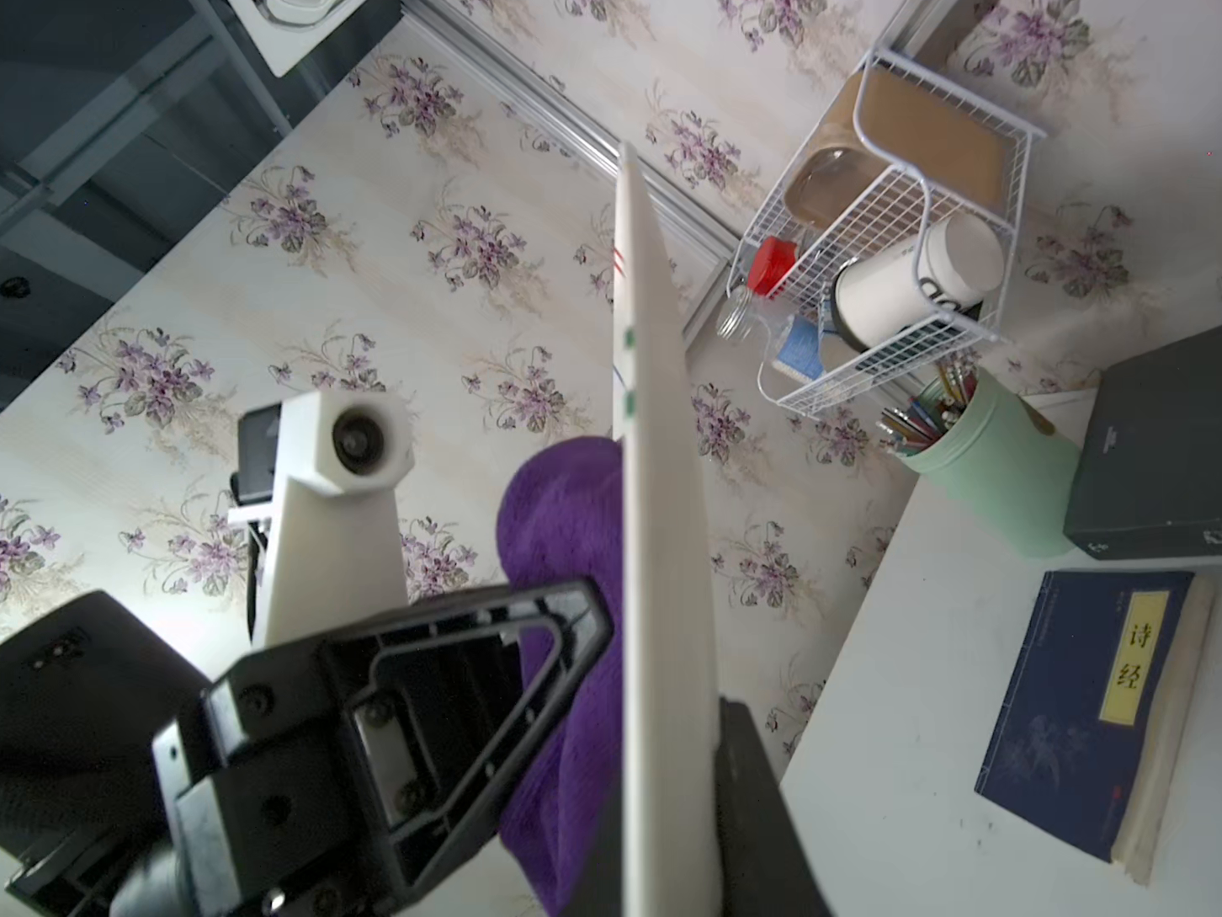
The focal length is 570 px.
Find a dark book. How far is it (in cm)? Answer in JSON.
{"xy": [1078, 764], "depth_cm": 39.3}
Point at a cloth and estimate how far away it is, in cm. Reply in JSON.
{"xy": [562, 498], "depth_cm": 15.4}
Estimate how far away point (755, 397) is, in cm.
82.7
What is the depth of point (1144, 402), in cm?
48.0
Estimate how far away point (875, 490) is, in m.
0.85
